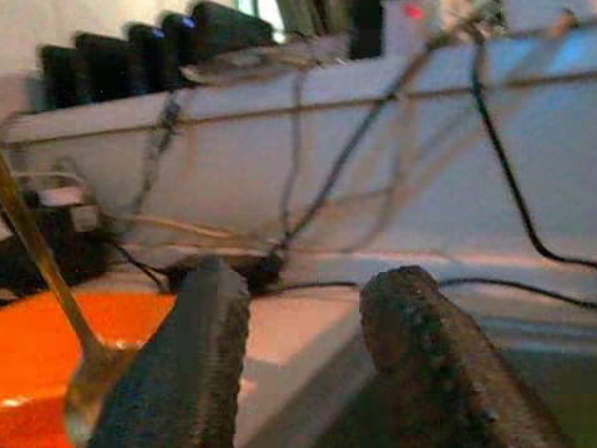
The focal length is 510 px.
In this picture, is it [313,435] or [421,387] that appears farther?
[313,435]

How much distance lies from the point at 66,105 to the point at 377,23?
511mm

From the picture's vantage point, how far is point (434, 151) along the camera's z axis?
19.06 inches

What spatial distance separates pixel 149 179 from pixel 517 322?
1.557 feet

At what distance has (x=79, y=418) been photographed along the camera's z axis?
17.5 centimetres

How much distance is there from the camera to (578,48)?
411 mm

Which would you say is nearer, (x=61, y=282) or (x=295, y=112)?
(x=61, y=282)

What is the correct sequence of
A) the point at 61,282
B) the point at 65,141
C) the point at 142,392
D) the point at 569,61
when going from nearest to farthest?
the point at 142,392, the point at 61,282, the point at 569,61, the point at 65,141

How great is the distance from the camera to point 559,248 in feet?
1.488

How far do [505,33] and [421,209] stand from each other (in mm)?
170

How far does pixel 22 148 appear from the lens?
2.626ft

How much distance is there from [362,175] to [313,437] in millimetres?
292

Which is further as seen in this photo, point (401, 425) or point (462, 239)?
point (462, 239)

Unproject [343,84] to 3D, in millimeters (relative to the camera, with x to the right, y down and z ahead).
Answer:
(44, -137, 505)

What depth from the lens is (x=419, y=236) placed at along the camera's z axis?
517mm

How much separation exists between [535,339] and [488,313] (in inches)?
2.10

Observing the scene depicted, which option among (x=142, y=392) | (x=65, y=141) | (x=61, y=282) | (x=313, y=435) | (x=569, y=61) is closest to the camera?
(x=142, y=392)

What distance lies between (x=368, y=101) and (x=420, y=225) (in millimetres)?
133

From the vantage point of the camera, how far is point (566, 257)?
1.374 feet

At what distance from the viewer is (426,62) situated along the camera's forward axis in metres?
0.464

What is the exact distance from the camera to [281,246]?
21.59 inches

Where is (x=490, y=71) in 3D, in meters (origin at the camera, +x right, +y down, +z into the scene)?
(0.161, -0.128, 0.436)

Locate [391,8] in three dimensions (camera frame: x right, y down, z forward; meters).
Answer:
(0.096, -0.222, 0.535)
